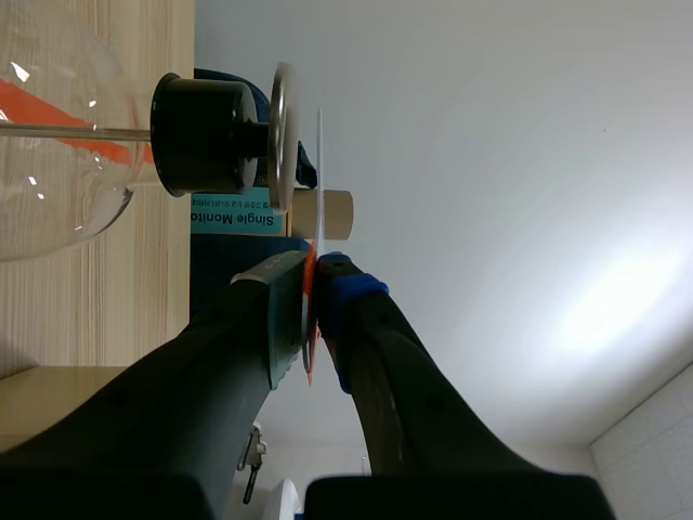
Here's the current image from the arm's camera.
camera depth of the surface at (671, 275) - 135.0 centimeters
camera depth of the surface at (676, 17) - 86.2 centimeters
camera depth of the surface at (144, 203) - 38.3 centimeters
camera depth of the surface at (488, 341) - 162.3 centimeters
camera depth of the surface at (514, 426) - 215.3 centimeters
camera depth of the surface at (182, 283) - 47.6 centimeters
